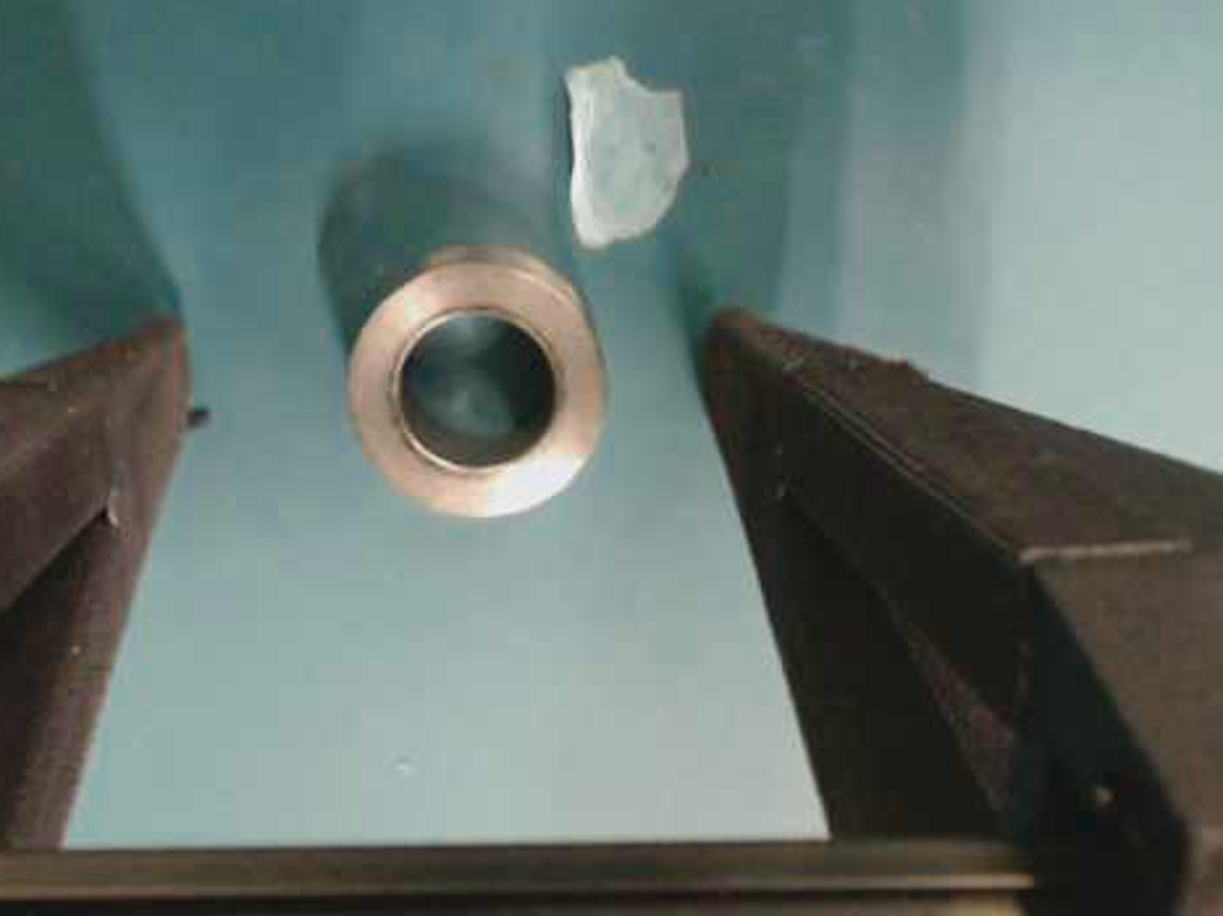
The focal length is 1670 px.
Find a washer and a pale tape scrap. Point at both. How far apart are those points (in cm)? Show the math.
Washer: pixel (473, 384), depth ≈ 17.8 cm
Pale tape scrap: pixel (628, 145), depth ≈ 17.4 cm
Difference across the image ≈ 3.0 cm
Depth difference = 17.8 − 17.4 = 0.4 cm
Total distance = √(difference across the image² + depth difference²) = √(3.0² + 0.4²) = 3.0 cm
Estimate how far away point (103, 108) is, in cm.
17.3
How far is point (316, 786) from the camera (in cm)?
18.9
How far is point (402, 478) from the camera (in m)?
0.168
